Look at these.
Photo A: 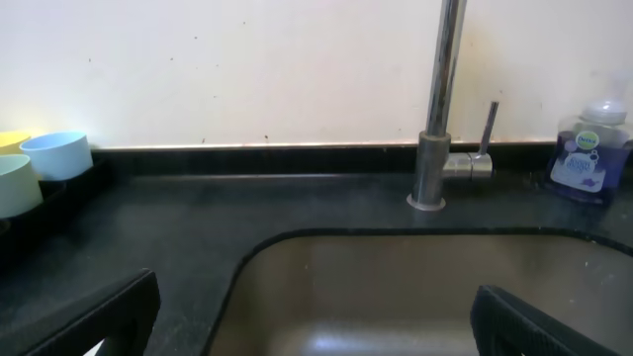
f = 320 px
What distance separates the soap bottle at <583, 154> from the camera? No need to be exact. about 388 mm
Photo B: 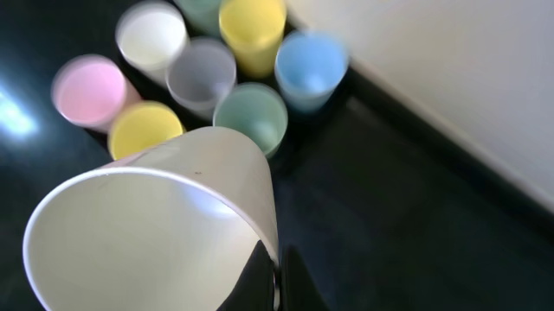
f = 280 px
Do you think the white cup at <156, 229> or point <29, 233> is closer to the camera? point <29, 233>
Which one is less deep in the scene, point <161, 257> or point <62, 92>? point <161, 257>
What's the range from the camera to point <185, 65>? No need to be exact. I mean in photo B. about 310 mm
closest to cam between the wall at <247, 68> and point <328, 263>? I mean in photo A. point <328, 263>
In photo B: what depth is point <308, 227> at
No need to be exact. about 347 mm
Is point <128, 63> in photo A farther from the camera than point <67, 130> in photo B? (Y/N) Y
